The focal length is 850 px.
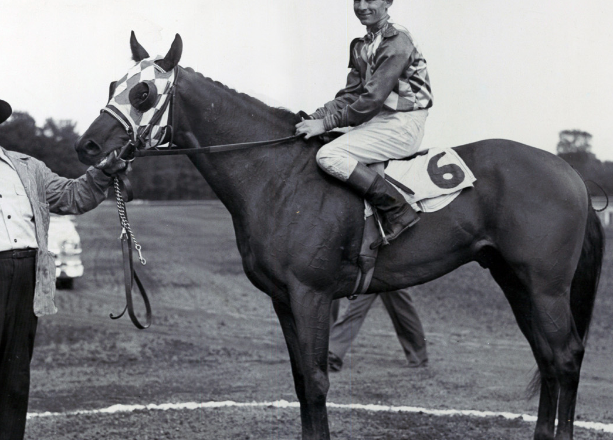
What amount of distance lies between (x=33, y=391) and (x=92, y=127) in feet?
12.0

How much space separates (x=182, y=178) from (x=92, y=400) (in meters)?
10.1

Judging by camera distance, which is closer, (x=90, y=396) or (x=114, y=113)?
(x=114, y=113)

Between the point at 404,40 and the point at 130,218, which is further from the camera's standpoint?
the point at 130,218

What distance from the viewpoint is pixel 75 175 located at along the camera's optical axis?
1211 centimetres

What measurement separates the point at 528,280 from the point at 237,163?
177 centimetres

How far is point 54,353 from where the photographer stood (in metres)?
8.99

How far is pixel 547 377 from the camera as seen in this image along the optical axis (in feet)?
16.9

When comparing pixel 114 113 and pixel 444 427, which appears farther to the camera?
pixel 444 427

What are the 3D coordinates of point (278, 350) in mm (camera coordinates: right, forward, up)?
(-309, 9283, -1432)

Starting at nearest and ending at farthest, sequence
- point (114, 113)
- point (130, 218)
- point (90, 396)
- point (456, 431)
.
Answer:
1. point (114, 113)
2. point (456, 431)
3. point (90, 396)
4. point (130, 218)

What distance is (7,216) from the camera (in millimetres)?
4269

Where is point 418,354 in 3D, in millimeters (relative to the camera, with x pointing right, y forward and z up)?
(1094, 8296, -1315)

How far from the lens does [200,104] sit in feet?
15.2

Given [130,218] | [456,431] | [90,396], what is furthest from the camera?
[130,218]

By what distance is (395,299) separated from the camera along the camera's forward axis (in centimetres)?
839

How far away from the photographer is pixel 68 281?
46.8 ft

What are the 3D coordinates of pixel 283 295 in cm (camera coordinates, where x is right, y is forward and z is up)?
(-12, 461, -41)

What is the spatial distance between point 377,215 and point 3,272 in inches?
78.4

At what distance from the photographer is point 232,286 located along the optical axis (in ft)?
49.2

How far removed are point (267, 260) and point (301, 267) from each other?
19 cm

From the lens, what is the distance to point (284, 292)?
459cm

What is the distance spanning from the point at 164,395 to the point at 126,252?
2.70 metres
